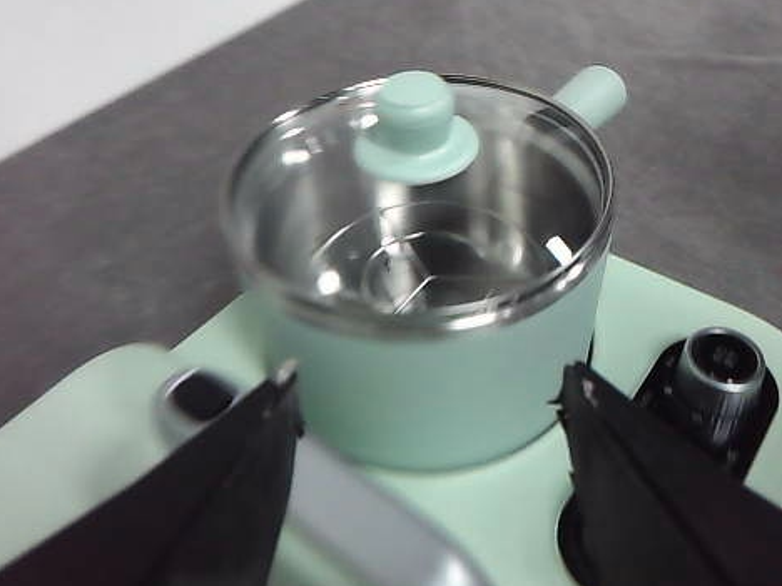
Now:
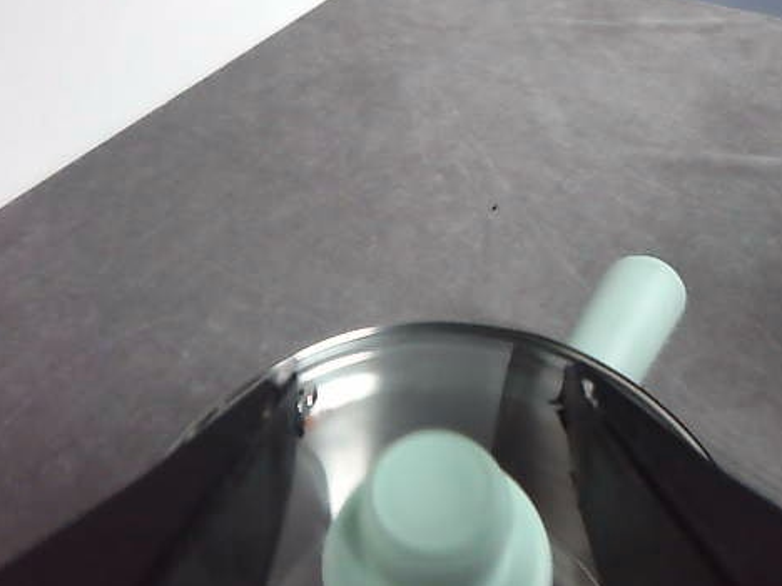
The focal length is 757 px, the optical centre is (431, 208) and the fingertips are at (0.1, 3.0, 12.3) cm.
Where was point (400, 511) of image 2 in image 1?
[394, 96]
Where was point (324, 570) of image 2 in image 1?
[355, 151]
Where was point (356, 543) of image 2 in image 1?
[373, 132]
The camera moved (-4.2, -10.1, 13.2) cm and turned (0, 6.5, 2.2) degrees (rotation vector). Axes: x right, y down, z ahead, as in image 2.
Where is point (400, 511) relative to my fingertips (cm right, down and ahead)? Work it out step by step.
Same point in image 1: (394, 96)
Lens distortion: small
Without the rotation = (394, 96) rotated by (0, -6.5, -2.2) degrees = (303, 98)
Parallax in y = 98 - 511 = -413 px
Pixels from centre = 98 - 208 = -110 px
Depth = (focal length * move down - pixels from centre * move ahead) / parallax = (757 * (-10.1) - (-110) * 13.2) / (-413) = (-7645.7 - (-1452)) / (-413) = -6193.7 / (-413) = 15.0 cm
Right of the camera = (x - centre x) * depth / focal length = (400 - 431) * 15.0 / 757 = -0.6 cm
Down from the camera = (y - centre y) * depth / focal length = (511 - 208) * 15.0 / 757 = 6.0 cm
From the fingertips = (right, down, depth) - fingertips = (-0.6, 6.0, 15.0) - (0.1, 3.0, 12.3) = (-0.7, 3.0, 2.7) cm
Would closing now pinch that exact spot? no
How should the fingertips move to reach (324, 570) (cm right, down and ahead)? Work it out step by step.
Same point in image 1: (355, 151)
Lens distortion: small
Without the rotation = (355, 151) rotated by (0, -6.5, -2.2) degrees = (265, 155)
Parallax in y = 155 - 570 = -415 px
Pixels from centre = 155 - 208 = -53 px
Depth = (focal length * move down - pixels from centre * move ahead) / parallax = (757 * (-10.1) - (-53) * 13.2) / (-415) = (-7645.7 - (-699.6)) / (-415) = -6946.1 / (-415) = 16.7 cm
Right of the camera = (x - centre x) * depth / focal length = (324 - 431) * 16.7 / 757 = -2.4 cm
Down from the camera = (y - centre y) * depth / focal length = (570 - 208) * 16.7 / 757 = 8.0 cm
From the fingertips = (right, down, depth) - fingertips = (-2.4, 8.0, 16.7) - (0.1, 3.0, 12.3) = (-2.5, 5.0, 4.4) cm
Would closing now pinch that exact spot? no
